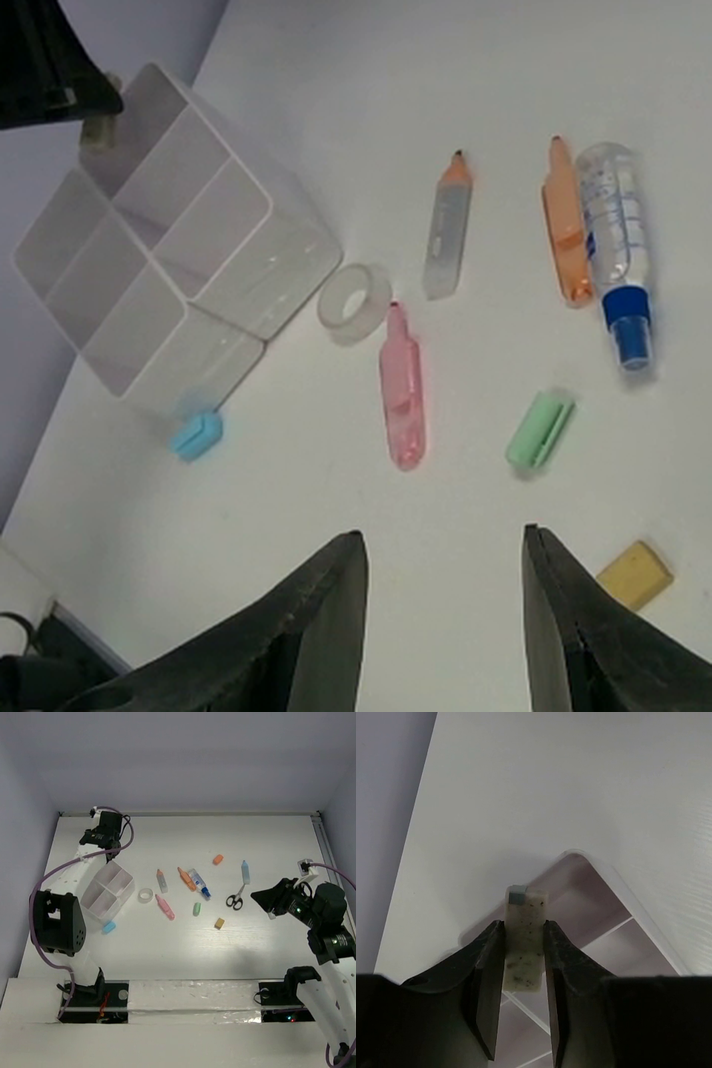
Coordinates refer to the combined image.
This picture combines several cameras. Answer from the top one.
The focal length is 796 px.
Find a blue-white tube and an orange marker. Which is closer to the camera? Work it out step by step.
Blue-white tube: at (619, 237), depth ~ 39.6 cm
Orange marker: at (566, 217), depth ~ 44.2 cm
Comparison: 39.6 < 44.2
Closer to the camera: blue-white tube
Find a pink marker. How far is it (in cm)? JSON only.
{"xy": [402, 382], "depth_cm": 48.3}
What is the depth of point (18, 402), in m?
0.792
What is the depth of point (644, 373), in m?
0.395
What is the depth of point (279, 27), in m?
0.744
